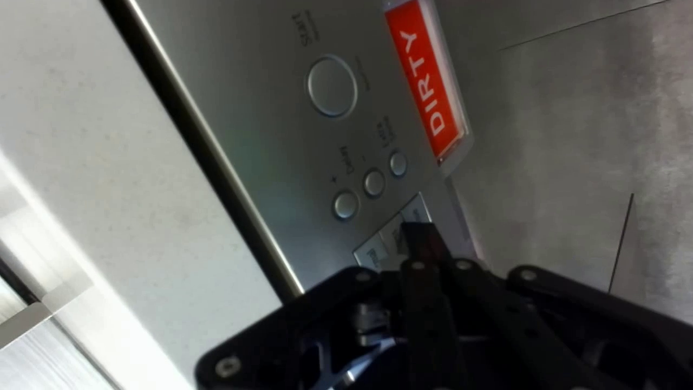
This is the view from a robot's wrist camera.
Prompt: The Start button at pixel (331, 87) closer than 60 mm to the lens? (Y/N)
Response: N.

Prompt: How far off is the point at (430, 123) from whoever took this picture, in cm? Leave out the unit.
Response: 20.5

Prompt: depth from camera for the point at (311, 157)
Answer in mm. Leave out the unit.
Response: 142

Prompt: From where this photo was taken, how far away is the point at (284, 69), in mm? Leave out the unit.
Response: 134

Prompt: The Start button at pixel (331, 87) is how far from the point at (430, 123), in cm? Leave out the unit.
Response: 7.6

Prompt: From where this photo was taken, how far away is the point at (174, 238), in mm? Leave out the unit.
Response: 114

